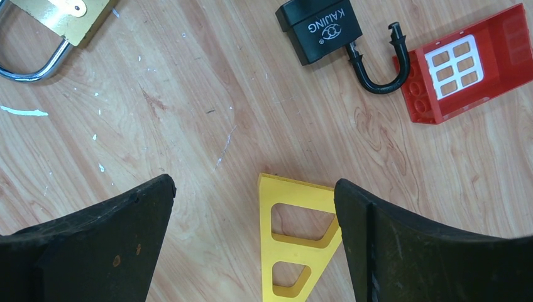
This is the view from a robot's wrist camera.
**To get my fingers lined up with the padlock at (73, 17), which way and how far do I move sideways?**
About 133 mm left, I think.

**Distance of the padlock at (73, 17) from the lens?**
Depth: 193 mm.

